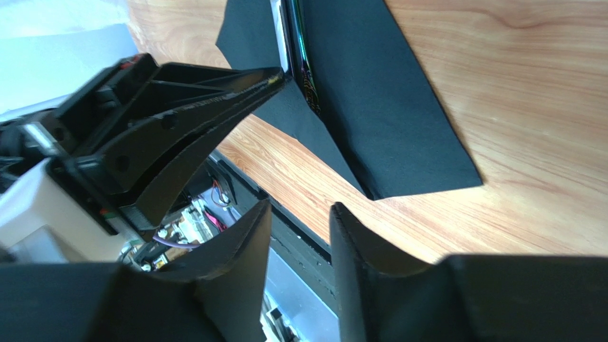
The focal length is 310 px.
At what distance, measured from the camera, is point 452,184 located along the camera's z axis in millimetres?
166

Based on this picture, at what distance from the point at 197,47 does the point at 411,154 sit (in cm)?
31.0

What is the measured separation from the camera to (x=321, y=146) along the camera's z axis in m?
0.252

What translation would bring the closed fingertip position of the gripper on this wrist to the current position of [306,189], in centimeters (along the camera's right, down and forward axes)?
(0.7, 0.3, 17.6)

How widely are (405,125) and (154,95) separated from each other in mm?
150

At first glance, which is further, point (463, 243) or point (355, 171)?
point (355, 171)

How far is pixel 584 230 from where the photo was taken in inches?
4.86

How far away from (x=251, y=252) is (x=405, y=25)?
0.122m

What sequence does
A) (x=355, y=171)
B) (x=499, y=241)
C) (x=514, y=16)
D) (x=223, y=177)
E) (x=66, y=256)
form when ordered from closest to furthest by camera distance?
(x=514, y=16), (x=66, y=256), (x=499, y=241), (x=355, y=171), (x=223, y=177)

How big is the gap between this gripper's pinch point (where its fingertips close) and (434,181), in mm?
83

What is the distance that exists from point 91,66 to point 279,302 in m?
0.734

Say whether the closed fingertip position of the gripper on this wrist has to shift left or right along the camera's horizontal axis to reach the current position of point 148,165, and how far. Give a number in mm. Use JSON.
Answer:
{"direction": "left", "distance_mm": 75}

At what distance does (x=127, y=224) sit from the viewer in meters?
0.155

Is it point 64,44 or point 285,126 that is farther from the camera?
point 64,44

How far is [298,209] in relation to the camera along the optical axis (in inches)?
14.70

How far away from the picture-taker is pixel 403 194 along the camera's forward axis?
0.665 feet

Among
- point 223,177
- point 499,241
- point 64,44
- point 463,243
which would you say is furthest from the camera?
point 64,44

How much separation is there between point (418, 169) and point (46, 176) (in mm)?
186

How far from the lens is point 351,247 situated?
8.8cm

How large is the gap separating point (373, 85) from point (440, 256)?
0.401 ft

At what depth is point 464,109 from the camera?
0.139 meters

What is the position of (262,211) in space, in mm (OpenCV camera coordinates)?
(-16, 17, 127)

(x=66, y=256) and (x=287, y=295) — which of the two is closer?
(x=66, y=256)

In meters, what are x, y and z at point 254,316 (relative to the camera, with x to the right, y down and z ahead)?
(-0.016, 0.050, 0.105)

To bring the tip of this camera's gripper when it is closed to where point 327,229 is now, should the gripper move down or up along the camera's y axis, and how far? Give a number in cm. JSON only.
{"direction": "down", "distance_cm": 4.8}

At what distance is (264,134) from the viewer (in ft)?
1.129

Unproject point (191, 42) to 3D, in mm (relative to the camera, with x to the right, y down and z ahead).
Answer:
(-136, -161, 383)
